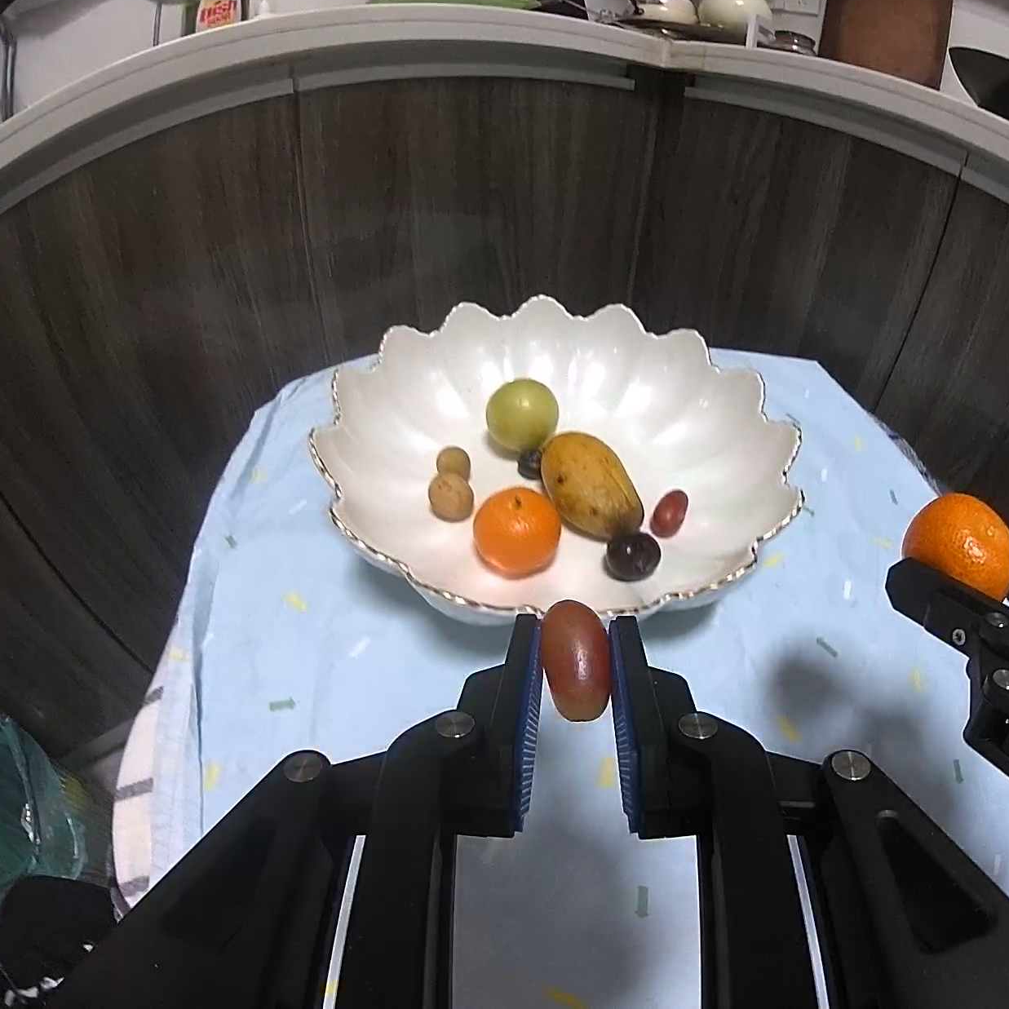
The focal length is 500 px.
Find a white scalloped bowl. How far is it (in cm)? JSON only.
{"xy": [687, 425], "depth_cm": 35.4}
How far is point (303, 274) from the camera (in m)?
0.38
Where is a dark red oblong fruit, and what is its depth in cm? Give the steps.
Position in the image: (573, 639)
Edge pixels: (570, 600), (581, 721)
Apparent span = √((581 - 570)² + (721 - 600)²) = 121 px
Real span ≈ 2.9 cm
Distance = focal length · real span / apparent span = 500 · 2.9 / 121 = 12.0 cm
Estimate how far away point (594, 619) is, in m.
0.12
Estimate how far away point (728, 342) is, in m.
0.60
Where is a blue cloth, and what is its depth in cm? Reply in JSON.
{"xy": [297, 646], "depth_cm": 22.5}
